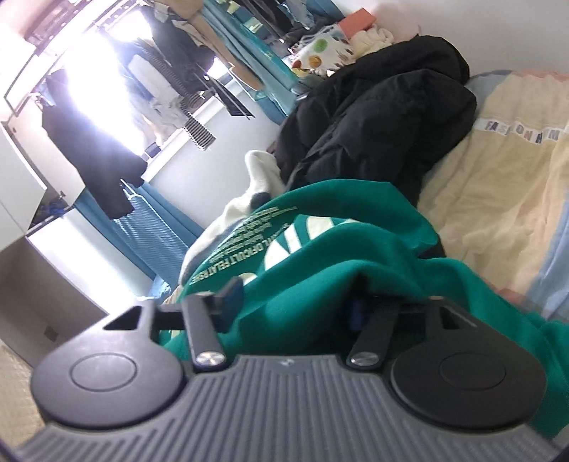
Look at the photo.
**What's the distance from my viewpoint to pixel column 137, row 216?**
1.356 metres

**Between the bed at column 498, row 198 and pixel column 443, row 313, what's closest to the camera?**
Pixel column 443, row 313

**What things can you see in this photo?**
Green garment, black fabric, hanging clothes, bedding, curtains, gripper

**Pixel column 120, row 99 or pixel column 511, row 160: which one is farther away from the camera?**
Pixel column 120, row 99

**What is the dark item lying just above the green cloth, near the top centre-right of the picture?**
It is a bunched-up piece of black fabric, possibly a garment.

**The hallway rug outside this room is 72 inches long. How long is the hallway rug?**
The hallway rug is 72 inches long.

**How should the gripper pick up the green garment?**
Pinch a fold and lift gently

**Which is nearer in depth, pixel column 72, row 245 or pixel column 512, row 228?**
Pixel column 512, row 228

